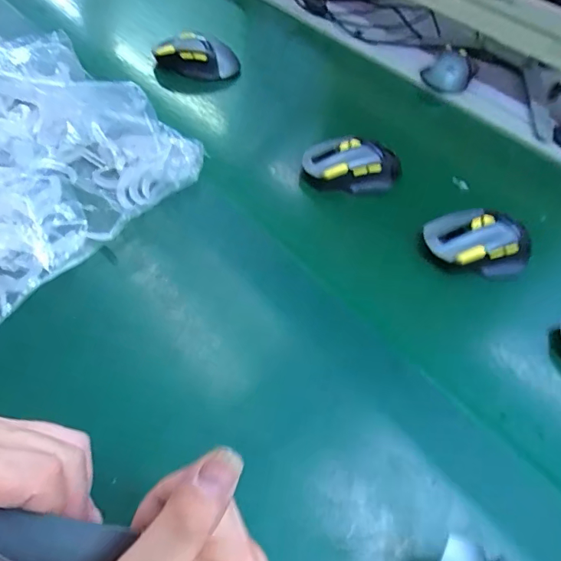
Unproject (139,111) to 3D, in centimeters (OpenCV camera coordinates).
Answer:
(-13.8, -16.6, 43.9)

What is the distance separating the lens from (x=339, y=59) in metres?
0.729

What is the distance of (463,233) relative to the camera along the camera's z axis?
0.439 meters

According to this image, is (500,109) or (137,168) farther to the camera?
(500,109)

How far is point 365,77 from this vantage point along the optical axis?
2.317ft

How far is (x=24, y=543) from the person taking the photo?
188mm

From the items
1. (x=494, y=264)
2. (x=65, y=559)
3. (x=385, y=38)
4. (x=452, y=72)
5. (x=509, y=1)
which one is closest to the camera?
(x=65, y=559)

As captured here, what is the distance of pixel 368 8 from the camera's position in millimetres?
848

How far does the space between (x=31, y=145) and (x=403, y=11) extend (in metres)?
0.630

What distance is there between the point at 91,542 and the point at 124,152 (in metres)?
0.370

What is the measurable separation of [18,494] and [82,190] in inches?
12.78

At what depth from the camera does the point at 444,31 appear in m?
0.709

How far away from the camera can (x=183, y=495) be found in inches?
7.11

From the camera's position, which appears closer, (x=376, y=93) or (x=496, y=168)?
(x=496, y=168)

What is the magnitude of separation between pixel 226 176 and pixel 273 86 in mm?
390

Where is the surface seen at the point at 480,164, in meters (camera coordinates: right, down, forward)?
(0.265, -0.153, 0.591)

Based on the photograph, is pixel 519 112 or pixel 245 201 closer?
pixel 245 201

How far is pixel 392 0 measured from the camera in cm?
78.3

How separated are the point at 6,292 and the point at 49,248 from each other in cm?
4.9

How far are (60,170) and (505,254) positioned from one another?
449 millimetres

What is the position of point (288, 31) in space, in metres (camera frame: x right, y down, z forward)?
(0.015, -0.453, 0.815)

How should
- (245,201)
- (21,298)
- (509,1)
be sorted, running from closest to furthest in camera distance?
(21,298)
(245,201)
(509,1)

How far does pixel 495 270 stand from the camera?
43.7cm
